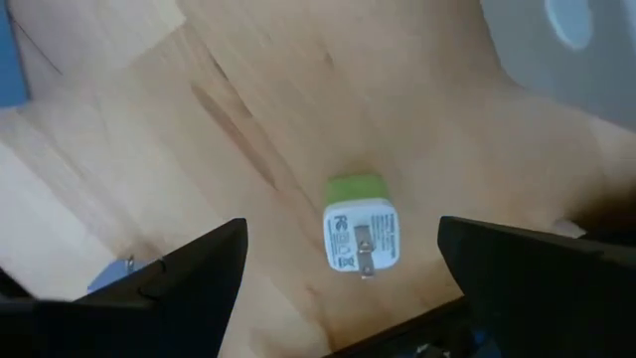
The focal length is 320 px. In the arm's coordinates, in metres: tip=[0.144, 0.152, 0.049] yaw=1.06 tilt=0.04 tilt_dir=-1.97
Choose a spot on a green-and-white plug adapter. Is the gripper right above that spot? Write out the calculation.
Green-and-white plug adapter: pixel (361, 224)
Spot straight below the gripper: (344, 190)
Error right in the picture ≈ 0.007 m
Error up in the picture ≈ -0.011 m
Picture right, in the arm's axes = (cos(yaw), sin(yaw)) = (cos(1.06), sin(1.06)) = (0.489, 0.872)
Picture up, in the arm's axes = (-sin(yaw), cos(yaw)) = (-0.872, 0.489)
Move = error right · picture right + error up · picture up = 0.007 · (0.489, 0.872) + (-0.011) · (-0.872, 0.489) = (0.013, 0.001) m
New position = tip + move = (0.144, 0.152) + (0.013, 0.001) = (0.157, 0.153) m
Distance to move = √(0.013² + 0.001²) = 0.013 m
Lined up (within 0.02 m)? 0.013 < 0.02, so yes
